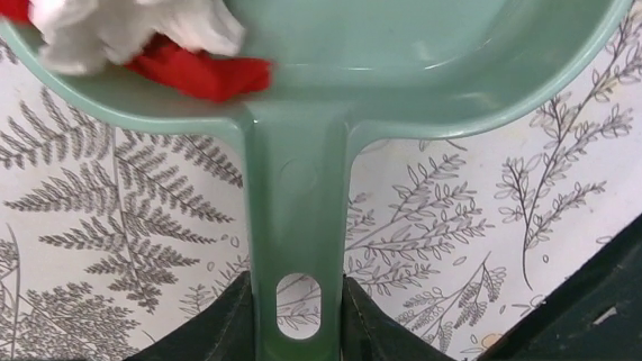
<question>To close the gap between the handle and the dustpan by moving only the handle, which way should the arm slide it in the image, right or left?</question>
<answer>right</answer>
<question>If a laser pointer held at the dustpan put its dot on the handle, in which direction across the image was it shining, left or right?</question>
<answer>left</answer>
